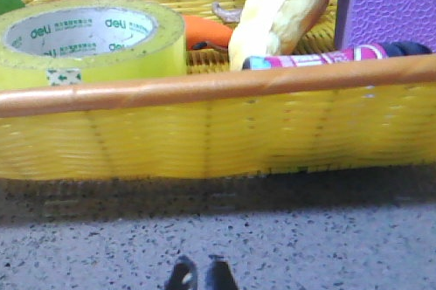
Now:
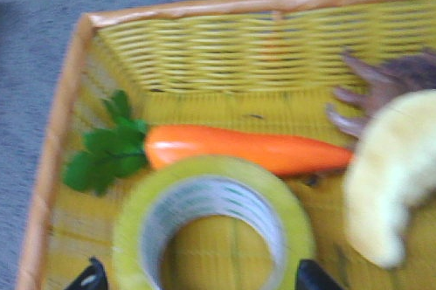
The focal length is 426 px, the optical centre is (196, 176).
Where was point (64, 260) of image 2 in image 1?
out of view
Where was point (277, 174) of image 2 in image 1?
hidden
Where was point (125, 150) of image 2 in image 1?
hidden
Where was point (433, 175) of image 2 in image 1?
[301, 0]
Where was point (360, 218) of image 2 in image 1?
[242, 55]
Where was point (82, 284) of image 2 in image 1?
on the gripper
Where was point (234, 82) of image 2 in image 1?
hidden
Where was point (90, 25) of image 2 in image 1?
out of view
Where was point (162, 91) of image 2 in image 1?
hidden
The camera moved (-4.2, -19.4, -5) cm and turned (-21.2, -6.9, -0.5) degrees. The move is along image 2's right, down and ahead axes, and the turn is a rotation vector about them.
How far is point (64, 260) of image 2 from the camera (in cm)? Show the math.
Same point in image 1: out of view, so can't triangulate
Depth by eye ≈ 25.4 cm
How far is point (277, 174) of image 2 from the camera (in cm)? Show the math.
Same point in image 1: hidden, so can't triangulate
Depth by eye ≈ 29.8 cm
